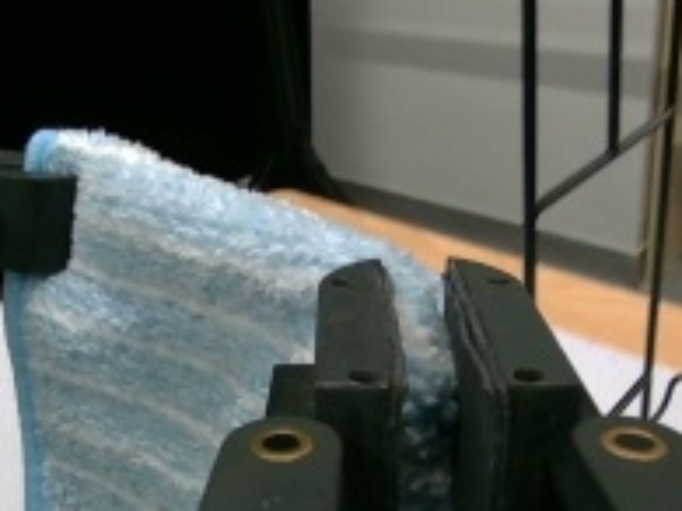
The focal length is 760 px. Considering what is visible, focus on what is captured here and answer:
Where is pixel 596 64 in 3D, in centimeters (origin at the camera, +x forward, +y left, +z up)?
(145.5, -48.8, 36.4)

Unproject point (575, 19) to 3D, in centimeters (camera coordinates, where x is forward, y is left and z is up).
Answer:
(144.4, -44.4, 44.7)

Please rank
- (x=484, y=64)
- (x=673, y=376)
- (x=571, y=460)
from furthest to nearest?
1. (x=484, y=64)
2. (x=673, y=376)
3. (x=571, y=460)

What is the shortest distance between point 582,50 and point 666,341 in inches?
42.75

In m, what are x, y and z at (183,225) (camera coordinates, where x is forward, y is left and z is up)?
(0.160, 0.033, 0.006)

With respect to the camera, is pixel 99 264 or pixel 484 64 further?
pixel 484 64

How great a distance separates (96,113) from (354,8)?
650mm

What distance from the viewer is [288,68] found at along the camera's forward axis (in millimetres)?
1699

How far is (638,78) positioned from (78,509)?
1.43 metres

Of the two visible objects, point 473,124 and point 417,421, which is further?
point 473,124

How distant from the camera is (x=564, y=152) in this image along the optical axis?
158.2cm

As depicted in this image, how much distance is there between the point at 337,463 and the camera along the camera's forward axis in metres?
0.07

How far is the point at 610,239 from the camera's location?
1.63m

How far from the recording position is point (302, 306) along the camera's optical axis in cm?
13.3

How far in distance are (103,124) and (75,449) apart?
4.797 ft

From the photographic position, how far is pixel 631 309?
1.776ft

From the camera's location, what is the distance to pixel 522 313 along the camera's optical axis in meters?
0.09

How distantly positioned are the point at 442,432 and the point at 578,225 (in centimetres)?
165.5

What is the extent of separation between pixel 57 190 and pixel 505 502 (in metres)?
0.13

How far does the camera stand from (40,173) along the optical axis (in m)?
0.18

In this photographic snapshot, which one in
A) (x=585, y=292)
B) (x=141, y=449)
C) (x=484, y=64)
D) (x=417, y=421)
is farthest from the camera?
(x=484, y=64)

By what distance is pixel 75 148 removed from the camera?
179mm

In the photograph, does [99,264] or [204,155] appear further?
[204,155]
